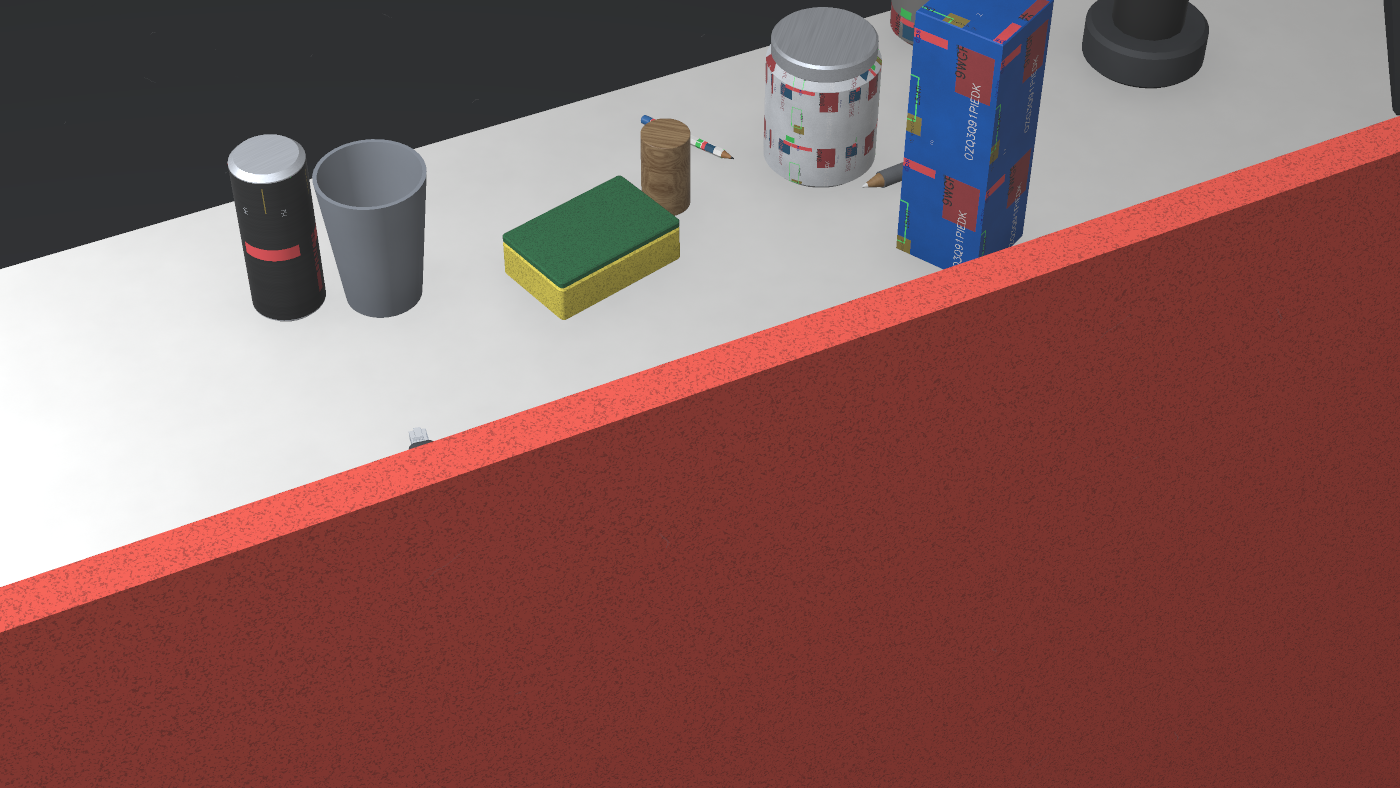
Camera-to-box located at (x=971, y=126) range in metres?
Answer: 1.56 m
Does the cup located at (x=376, y=234) lie beyond 1.2 m of the camera? Write 1 for yes and 0 for no.
Answer: 1
how far away is the spot at pixel (x=217, y=422) from the camera in this shot
I need it in metres.
Answer: 1.54 m
How far off is the cylinder located at (x=666, y=163) from whoever took this picture in metres?
Answer: 1.66 m
Judging from the image, how far is the cup located at (x=376, y=234) from the can located at (x=277, y=227) in metres?
Answer: 0.07 m
Which one's further back, the spot at pixel (x=684, y=59) or the spot at pixel (x=1005, y=172)?
Answer: The spot at pixel (x=684, y=59)
Now find how far the cylinder located at (x=666, y=163) is from the box located at (x=971, y=126). I need it in metres.
Answer: 0.24 m
